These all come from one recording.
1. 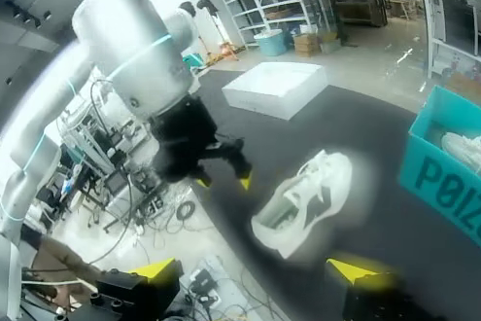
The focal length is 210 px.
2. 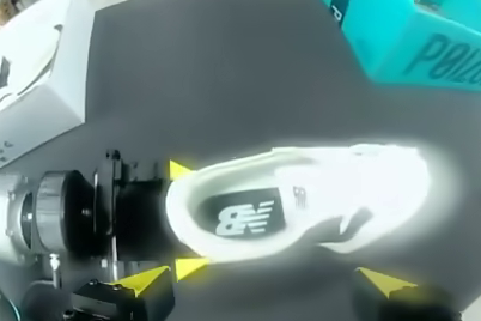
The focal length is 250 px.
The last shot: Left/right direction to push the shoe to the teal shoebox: right.
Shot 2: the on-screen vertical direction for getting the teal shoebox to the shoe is down
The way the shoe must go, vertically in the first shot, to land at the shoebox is up.
